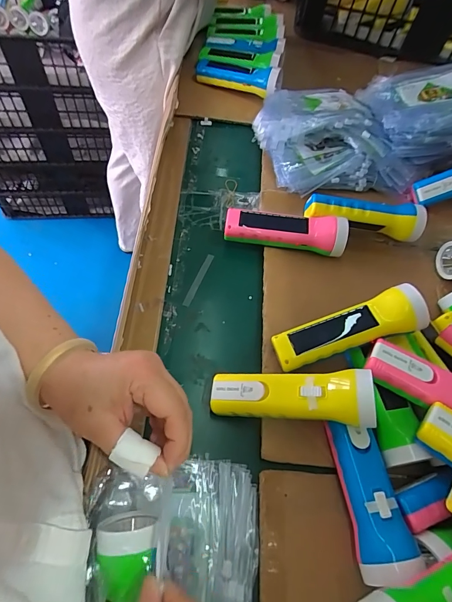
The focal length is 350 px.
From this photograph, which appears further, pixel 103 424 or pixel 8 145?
pixel 8 145

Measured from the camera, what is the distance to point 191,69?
26.39 inches

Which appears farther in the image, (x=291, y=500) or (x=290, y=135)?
(x=290, y=135)

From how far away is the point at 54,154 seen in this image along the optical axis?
112.0 cm

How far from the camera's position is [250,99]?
0.639 meters

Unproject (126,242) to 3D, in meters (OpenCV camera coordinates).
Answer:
(-0.344, -0.204, 1.201)

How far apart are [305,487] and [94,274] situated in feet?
4.514

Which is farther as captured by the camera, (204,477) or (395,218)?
(395,218)

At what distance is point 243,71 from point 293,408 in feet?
1.938

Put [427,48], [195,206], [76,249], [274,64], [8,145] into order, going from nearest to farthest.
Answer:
[195,206] < [274,64] < [427,48] < [8,145] < [76,249]

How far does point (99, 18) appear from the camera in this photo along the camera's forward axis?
58.2 cm

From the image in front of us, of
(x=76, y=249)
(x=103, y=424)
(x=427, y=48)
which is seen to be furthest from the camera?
(x=76, y=249)

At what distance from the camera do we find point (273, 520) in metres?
0.331

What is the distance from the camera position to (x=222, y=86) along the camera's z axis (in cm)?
63.5

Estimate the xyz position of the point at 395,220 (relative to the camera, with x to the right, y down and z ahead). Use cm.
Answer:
(23.4, -11.1, 48.0)

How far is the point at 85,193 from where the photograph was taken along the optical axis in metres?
1.262

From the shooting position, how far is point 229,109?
0.666 metres

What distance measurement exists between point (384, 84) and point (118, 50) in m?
0.451

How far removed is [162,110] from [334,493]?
0.678m

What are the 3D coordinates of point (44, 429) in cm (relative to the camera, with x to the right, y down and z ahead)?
(-15.0, 10.7, 28.8)

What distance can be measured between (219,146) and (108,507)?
21.19 inches

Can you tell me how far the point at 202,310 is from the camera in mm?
447

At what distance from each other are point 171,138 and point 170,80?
0.387ft
